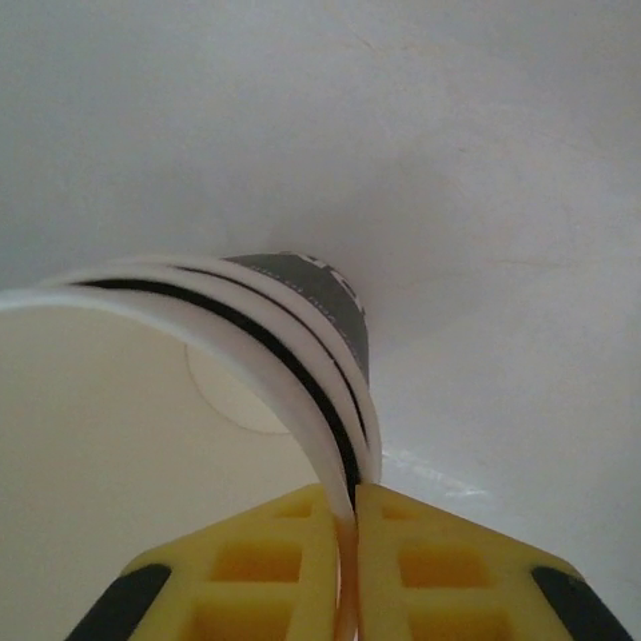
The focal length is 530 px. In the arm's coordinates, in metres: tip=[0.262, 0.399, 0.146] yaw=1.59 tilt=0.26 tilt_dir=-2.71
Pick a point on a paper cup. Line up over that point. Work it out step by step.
Paper cup: pixel (78, 454)
Where the gripper would land: (381, 330)
Error right in the image: about -0.072 m
Error up in the image: about -0.010 m
Image right, in the arm's axes = (cos(yaw), sin(yaw)) = (cos(1.59), sin(1.59)) = (-0.019, 1.000)
Image up, in the arm's axes = (-sin(yaw), cos(yaw)) = (-1.000, -0.019)
Move = error right * image right + error up * image up = -0.072 * (-0.019, 1.000) + (-0.010) * (-1.000, -0.019) = (0.011, -0.072) m
New position = tip + move = (0.262, 0.399) + (0.011, -0.072) = (0.273, 0.327) m
Length of the move = sqrt(0.011^2 + (-0.072)^2) = 0.073 m
Already lined up (within 0.02 m)? 0.073 >= 0.02, so no
